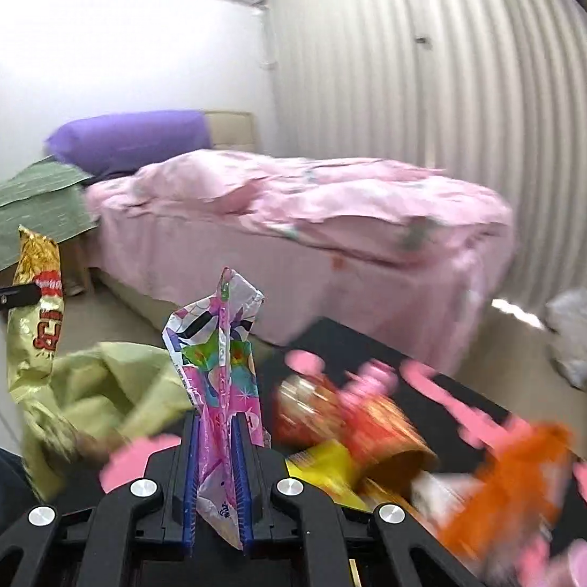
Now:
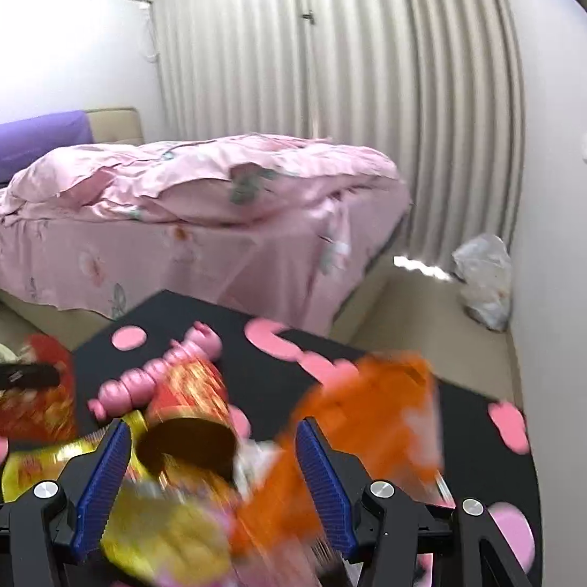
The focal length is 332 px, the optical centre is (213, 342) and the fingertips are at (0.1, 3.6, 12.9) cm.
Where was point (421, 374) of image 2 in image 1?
[564, 437]
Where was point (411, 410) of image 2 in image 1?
[550, 464]
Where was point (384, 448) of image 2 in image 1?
[535, 493]
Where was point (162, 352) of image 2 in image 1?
[341, 382]
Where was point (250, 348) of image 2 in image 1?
[407, 387]
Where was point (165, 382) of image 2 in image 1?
[363, 413]
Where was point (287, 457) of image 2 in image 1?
[497, 492]
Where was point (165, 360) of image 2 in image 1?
[352, 392]
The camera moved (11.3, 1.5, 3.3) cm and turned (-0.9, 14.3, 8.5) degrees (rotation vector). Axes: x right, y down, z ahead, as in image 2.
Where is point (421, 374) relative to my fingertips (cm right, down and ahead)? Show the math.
Same point in image 1: (564, 437)
Lens distortion: too large to triangulate
Depth by eye ≈ 14.6 cm
Right of the camera ≈ 10.7 cm
Down from the camera ≈ 1.7 cm
From the fingertips = (right, down, depth) - fingertips = (10.7, 1.7, 14.6) - (0.1, 3.6, 12.9) = (10.6, -1.9, 1.7) cm
Between the fingers? no
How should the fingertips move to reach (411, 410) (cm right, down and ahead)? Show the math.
Same point in image 1: (550, 464)
Lens distortion: too large to triangulate
Depth by eye ≈ 15.1 cm
Right of the camera ≈ 10.5 cm
Down from the camera ≈ 3.6 cm
From the fingertips = (right, down, depth) - fingertips = (10.5, 3.6, 15.1) - (0.1, 3.6, 12.9) = (10.4, 0.0, 2.2) cm
Between the fingers? no
